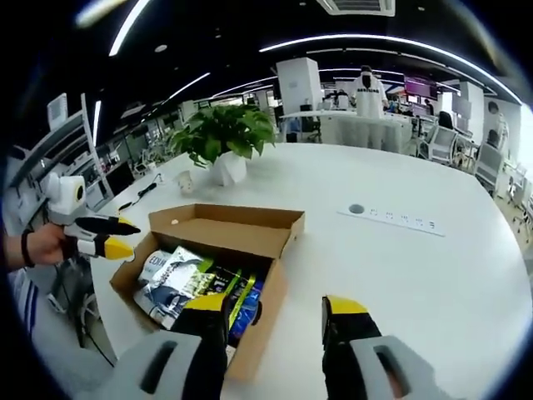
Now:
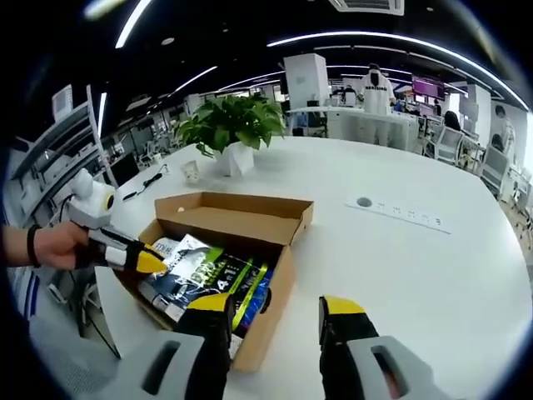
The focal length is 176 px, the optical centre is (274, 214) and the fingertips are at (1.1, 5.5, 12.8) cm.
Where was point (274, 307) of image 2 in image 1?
[265, 320]
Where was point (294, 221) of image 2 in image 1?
[285, 231]
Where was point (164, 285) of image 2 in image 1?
[158, 296]
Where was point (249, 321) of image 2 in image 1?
[241, 331]
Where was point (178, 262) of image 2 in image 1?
[170, 274]
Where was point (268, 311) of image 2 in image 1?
[259, 323]
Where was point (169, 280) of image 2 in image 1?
[162, 292]
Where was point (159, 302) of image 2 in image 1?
[156, 314]
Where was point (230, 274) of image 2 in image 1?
[220, 286]
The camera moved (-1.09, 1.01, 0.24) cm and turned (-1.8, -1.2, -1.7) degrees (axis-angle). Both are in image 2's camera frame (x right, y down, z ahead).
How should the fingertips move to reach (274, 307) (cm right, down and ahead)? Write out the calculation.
Match in image 1: (265, 320)
Lens distortion: too large to triangulate
Depth: about 18.4 cm
Right of the camera: about 0.0 cm
Down from the camera: about 10.8 cm
From the fingertips = (right, down, depth) - fingertips = (0.0, 10.8, 18.4) - (1.1, 5.5, 12.8) = (-1.1, 5.3, 5.6) cm
Between the fingers? no
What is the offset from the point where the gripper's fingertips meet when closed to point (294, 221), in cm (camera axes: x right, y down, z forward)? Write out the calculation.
Match in image 1: (285, 231)
Lens distortion: small
Without the rotation = (285, 231) rotated by (1.8, 1.2, 1.7) degrees = (288, 226)
Shift in x = 288 - 294 = -6 px, too small to triangulate
Depth: about 33.9 cm
Right of the camera = (x - centre x) * depth / focal length = (294 - 274) * 33.9 / 176 = 3.9 cm
Down from the camera = (y - centre y) * depth / focal length = (221 - 214) * 33.9 / 176 = 1.3 cm
From the fingertips = (right, down, depth) - fingertips = (3.9, 1.3, 33.9) - (1.1, 5.5, 12.8) = (2.8, -4.2, 21.1) cm
Between the fingers? no
